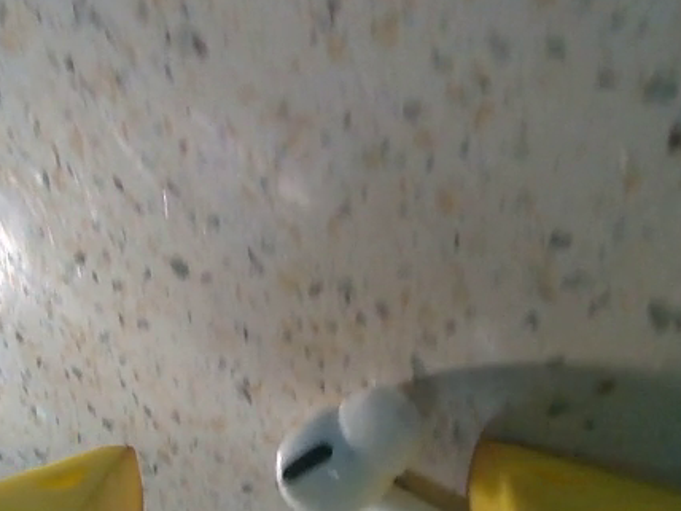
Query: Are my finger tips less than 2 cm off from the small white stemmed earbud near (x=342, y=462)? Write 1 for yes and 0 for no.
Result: 1
